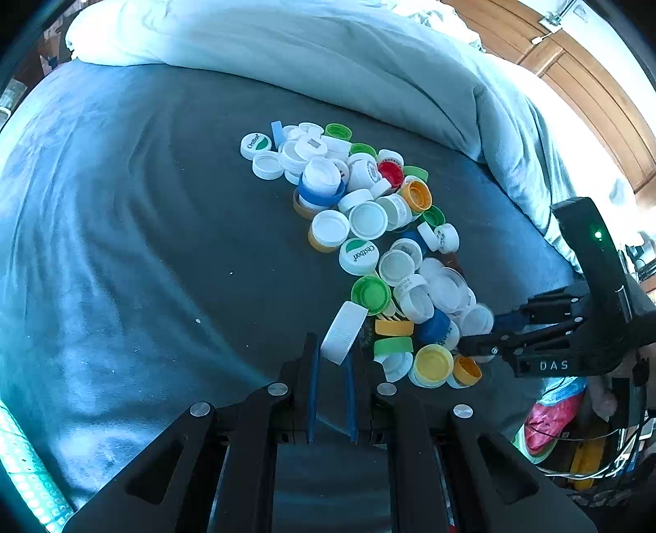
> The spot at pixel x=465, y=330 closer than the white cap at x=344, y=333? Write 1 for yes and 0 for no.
0
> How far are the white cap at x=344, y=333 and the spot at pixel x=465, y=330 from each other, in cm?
Close to 13.3 centimetres.
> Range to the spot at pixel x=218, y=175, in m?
It's 0.203 metres away.
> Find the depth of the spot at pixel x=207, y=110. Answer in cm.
Around 23.1 centimetres.
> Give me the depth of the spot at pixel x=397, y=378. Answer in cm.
I'd say 17.0 centimetres.
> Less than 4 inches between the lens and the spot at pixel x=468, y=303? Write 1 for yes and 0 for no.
0
